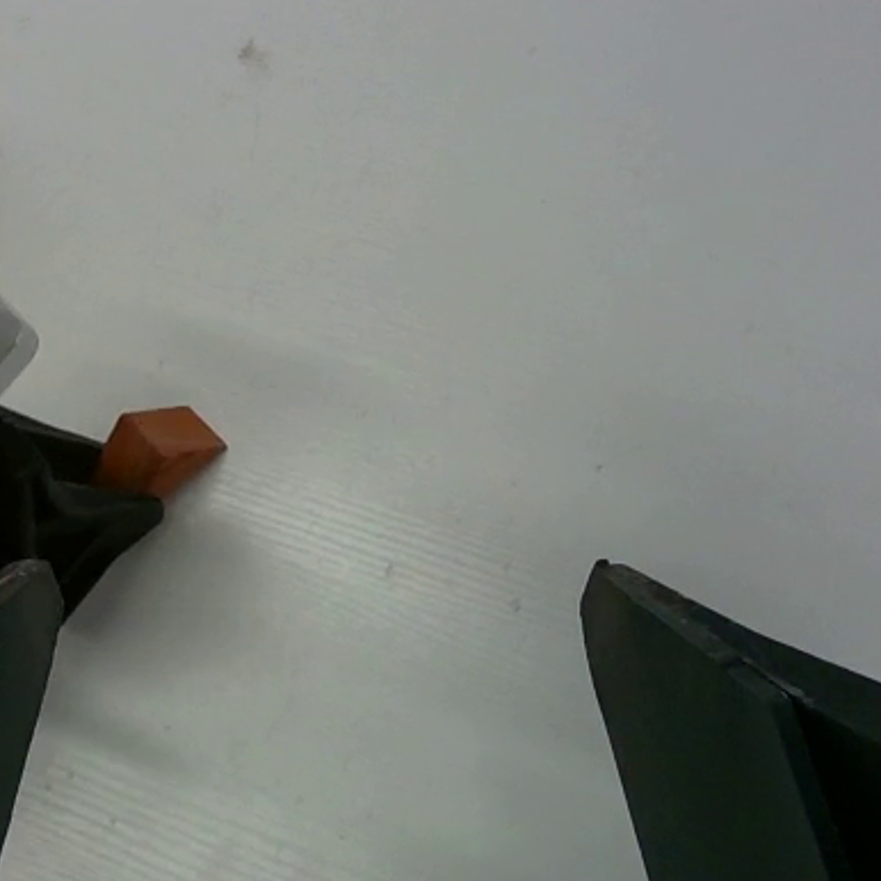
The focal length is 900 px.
The straight-line distance between the gripper tips and the block at pixel (156,450) is twenty-three centimetres.
